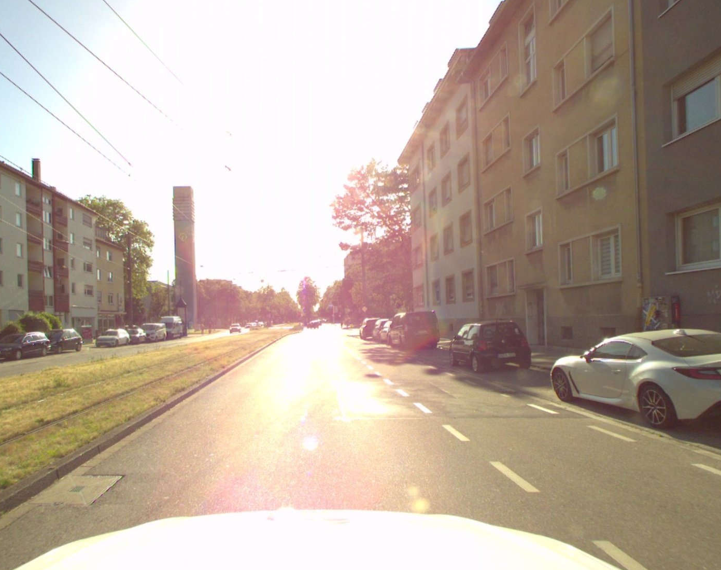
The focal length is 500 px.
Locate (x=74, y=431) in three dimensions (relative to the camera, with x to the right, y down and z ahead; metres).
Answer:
(-3.87, 1.94, 6.25)

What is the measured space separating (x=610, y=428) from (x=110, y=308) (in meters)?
67.1

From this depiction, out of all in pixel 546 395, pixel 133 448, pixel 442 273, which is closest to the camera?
pixel 133 448

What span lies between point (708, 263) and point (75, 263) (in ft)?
187

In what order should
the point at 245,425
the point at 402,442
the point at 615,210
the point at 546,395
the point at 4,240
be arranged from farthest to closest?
the point at 4,240 → the point at 615,210 → the point at 546,395 → the point at 245,425 → the point at 402,442

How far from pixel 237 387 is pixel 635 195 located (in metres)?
11.9

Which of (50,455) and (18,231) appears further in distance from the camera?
(18,231)

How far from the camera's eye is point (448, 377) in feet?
47.2

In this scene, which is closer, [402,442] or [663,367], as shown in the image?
[402,442]

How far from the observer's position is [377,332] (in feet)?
120

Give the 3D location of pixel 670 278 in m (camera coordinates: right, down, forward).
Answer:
(7.48, -0.11, 13.41)

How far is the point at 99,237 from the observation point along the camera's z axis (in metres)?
63.9

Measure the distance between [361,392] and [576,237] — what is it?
34.4ft

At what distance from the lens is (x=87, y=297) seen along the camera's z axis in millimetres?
55674

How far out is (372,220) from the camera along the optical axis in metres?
56.2

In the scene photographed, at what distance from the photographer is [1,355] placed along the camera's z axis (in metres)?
25.6

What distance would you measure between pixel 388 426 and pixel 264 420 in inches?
77.5

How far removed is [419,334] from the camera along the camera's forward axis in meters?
25.7

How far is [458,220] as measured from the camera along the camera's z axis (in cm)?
3090

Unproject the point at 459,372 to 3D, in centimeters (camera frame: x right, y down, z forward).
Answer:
(294, 267, 1580)

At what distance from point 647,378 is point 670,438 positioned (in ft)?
3.03

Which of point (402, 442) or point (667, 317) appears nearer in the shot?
point (402, 442)

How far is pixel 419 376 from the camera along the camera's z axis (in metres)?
14.5
